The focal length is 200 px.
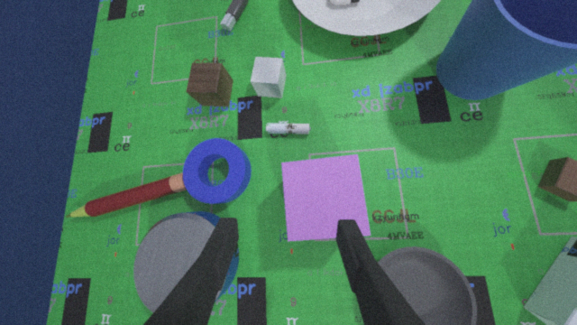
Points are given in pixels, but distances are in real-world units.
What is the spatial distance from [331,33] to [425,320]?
0.288 meters

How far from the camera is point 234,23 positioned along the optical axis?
248mm

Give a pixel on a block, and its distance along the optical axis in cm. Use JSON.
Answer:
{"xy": [323, 197], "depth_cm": 14.2}

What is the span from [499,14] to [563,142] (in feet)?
0.478

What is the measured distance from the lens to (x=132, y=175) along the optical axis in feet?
0.744

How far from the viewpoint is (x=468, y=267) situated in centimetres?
17.0

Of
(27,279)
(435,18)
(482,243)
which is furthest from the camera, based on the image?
(27,279)

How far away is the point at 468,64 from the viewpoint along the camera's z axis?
0.531 ft

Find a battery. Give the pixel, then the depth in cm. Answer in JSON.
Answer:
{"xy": [288, 128], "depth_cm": 20.3}

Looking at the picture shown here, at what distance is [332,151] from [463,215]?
0.127m

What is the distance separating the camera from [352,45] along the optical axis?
0.222 metres

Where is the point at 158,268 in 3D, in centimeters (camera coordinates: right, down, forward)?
(-10.8, 8.8, 16.8)

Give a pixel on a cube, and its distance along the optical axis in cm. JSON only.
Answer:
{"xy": [269, 77], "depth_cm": 19.7}

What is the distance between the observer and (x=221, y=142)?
0.655ft

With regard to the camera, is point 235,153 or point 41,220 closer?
point 235,153

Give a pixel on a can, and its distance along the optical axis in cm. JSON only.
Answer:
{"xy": [174, 255], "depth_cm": 16.8}

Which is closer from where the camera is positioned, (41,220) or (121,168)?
(121,168)

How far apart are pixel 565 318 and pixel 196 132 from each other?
0.334m

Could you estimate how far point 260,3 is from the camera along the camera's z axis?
0.249 m

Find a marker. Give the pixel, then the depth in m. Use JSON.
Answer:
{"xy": [131, 197], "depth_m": 0.203}

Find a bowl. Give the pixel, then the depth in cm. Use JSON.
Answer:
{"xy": [432, 285], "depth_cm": 16.7}

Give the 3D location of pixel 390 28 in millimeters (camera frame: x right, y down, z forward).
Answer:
(99, -130, 196)

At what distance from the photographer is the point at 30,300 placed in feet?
1.156
